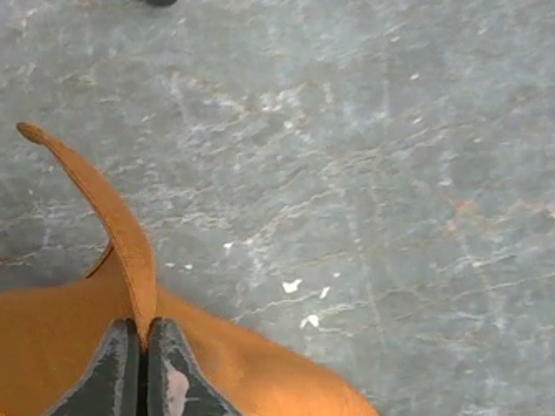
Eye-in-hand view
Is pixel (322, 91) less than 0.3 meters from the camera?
no
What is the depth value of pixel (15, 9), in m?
about 0.340 meters
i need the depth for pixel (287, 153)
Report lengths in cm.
about 41.6 centimeters
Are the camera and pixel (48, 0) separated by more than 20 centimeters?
yes
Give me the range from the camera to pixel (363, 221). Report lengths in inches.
about 17.4 inches
